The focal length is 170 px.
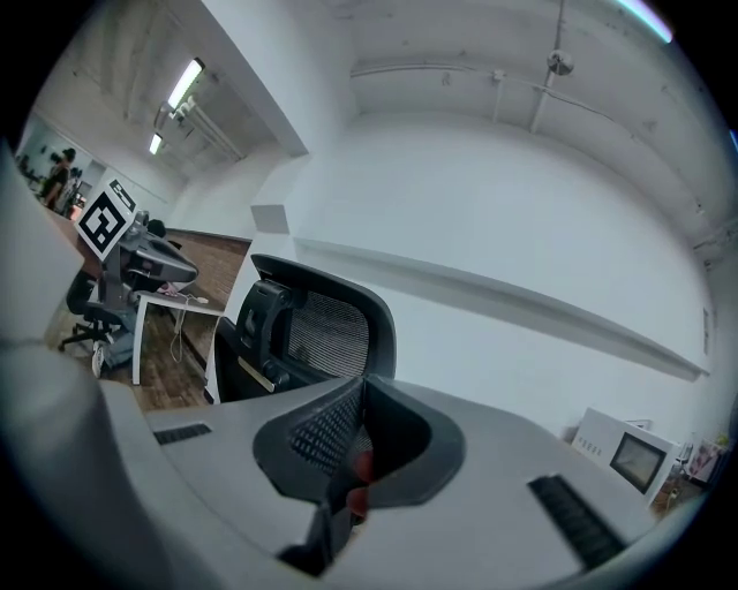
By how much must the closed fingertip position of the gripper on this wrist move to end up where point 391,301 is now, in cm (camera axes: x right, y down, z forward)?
(13.2, -0.2, 92.7)

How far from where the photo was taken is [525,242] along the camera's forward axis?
758 mm

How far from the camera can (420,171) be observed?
1.024 metres

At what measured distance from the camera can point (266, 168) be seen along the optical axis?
1.684 meters

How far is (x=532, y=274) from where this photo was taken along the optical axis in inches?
28.23

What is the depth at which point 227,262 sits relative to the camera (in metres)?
1.556

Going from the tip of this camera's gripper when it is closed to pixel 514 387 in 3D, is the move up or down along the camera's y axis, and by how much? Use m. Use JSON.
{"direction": "down", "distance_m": 0.479}

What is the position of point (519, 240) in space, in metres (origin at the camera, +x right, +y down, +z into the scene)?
(0.823, -0.291, 0.769)

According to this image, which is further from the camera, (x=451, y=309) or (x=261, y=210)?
(x=261, y=210)

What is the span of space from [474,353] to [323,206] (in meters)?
1.347

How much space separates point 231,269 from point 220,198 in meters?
1.327

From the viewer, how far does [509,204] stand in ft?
2.698

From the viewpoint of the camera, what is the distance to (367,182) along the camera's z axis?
1104mm

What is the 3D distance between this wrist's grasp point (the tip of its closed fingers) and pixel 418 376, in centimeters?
92.8

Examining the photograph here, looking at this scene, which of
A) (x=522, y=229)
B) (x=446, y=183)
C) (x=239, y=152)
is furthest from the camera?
(x=239, y=152)

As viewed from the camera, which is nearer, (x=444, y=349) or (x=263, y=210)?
(x=444, y=349)

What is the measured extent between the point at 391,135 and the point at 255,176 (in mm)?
1703

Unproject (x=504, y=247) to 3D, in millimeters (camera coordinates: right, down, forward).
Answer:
(720, -246, 787)

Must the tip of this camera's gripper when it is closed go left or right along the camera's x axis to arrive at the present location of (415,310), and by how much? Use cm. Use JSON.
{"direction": "right", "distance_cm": 26.8}

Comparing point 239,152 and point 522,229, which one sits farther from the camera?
point 239,152

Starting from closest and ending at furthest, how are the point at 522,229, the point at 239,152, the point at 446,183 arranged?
1. the point at 522,229
2. the point at 446,183
3. the point at 239,152

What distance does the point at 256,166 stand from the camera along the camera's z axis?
5.885 feet

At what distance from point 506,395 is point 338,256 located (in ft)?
4.477

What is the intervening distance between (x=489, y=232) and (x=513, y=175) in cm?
56.0

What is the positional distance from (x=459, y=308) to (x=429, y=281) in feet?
0.761

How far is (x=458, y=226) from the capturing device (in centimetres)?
87.7

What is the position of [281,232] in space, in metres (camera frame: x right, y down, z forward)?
(-0.651, -0.446, 1.163)
